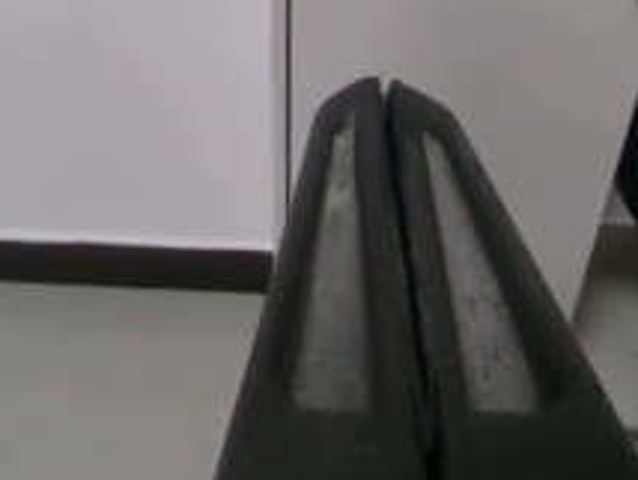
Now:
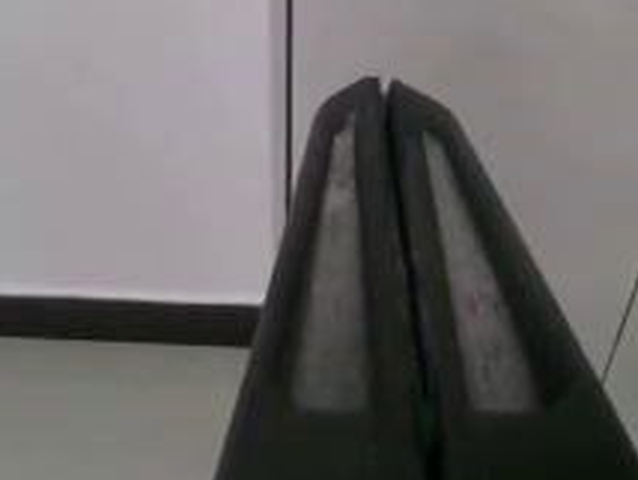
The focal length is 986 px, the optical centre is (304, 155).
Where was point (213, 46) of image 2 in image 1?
out of view
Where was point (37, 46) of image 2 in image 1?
out of view
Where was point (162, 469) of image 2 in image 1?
[170, 401]
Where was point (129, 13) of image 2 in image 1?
out of view
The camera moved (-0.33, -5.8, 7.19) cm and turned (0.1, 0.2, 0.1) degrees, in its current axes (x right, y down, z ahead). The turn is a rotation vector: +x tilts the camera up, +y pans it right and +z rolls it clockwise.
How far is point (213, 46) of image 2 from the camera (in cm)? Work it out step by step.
Match in image 1: out of view, so can't triangulate
Estimated depth ≈ 96.3 cm
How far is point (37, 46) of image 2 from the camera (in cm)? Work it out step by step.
Match in image 1: out of view, so can't triangulate
Estimated depth ≈ 97.1 cm
